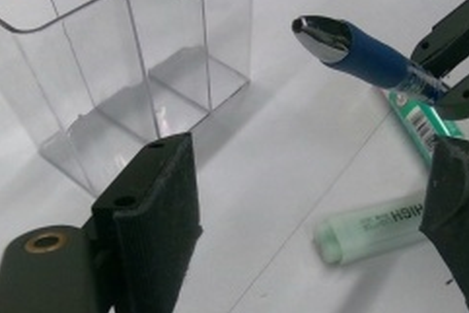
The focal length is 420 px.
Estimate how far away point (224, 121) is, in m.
0.261
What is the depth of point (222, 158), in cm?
24.5
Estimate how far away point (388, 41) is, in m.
0.320
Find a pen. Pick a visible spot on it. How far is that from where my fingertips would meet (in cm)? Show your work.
Where the fingertips would meet: pixel (302, 187), depth: about 10.8 cm
Pen: pixel (403, 76), depth: about 13.0 cm
Forward = object depth - fingertip depth = 13.0 - 10.8 = 2.2 cm
Right of the fingertips: about 3.2 cm
Down from the fingertips: about -3.5 cm
Distance = sqrt(forward^2 + right^2 + down^2) = sqrt(2.2^2 + 3.2^2 + (-3.5)^2) = 5.2 cm
